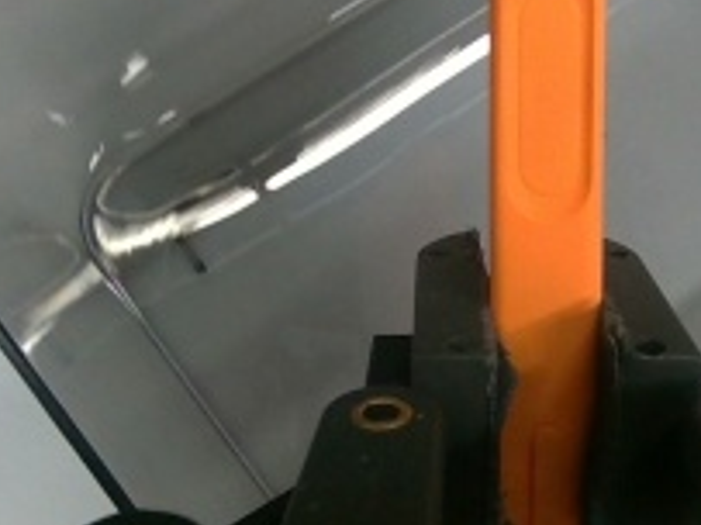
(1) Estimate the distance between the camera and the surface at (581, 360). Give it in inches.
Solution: Approx. 3.3in.
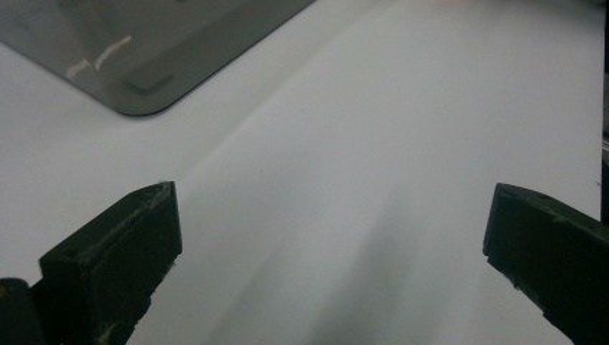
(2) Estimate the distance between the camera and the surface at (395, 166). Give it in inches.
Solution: Approx. 7.0in.
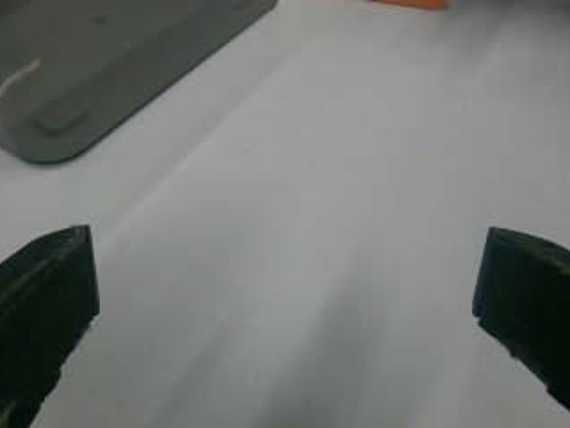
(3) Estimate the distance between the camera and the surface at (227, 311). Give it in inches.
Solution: Approx. 5.8in.
